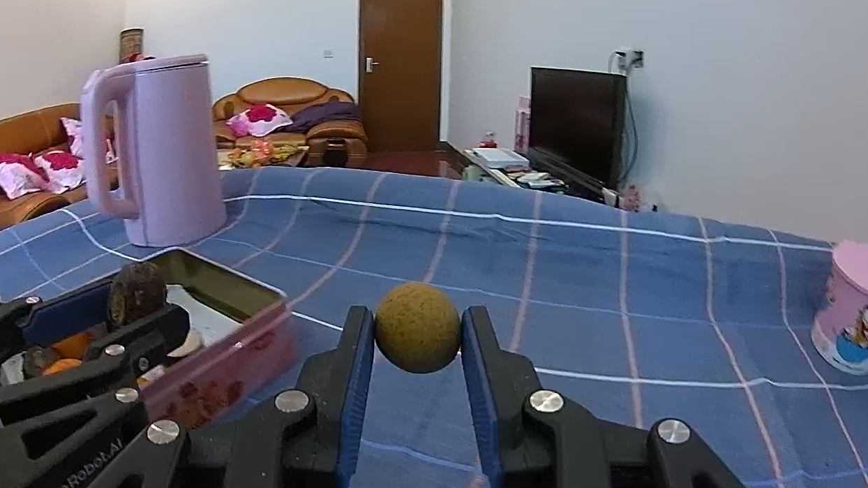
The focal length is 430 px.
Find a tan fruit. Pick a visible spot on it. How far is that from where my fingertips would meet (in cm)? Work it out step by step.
Where the fingertips would meet: pixel (416, 325), depth ≈ 12.9 cm
Tan fruit: pixel (416, 329), depth ≈ 11.4 cm
Forward = object depth - fingertip depth = 11.4 - 12.9 = -1.5 cm
Right of the fingertips ≈ 0.0 cm
Down from the fingertips ≈ -0.3 cm
Straight-line distance = √(forward² + right² + down²) = √((-1.5)² + 0.0² + (-0.3)²) = 1.5 cm
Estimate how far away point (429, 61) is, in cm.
431.7
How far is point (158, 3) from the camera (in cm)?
354.7
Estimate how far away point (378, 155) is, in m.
4.289
